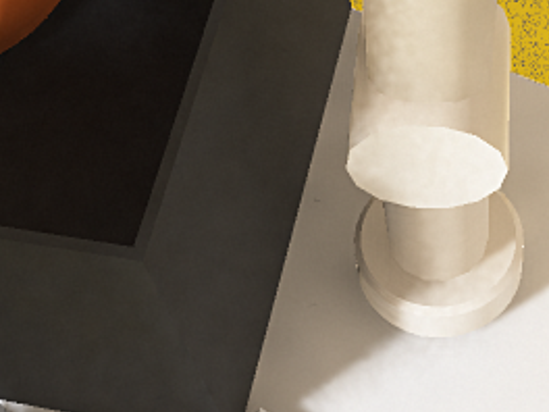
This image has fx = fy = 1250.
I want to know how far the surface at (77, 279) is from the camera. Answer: 51.6 cm.
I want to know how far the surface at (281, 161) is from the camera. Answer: 68.1 cm.
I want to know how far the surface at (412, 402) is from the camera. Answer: 67.0 cm.
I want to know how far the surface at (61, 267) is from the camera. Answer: 50.8 cm.
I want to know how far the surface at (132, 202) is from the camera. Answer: 75.4 cm.
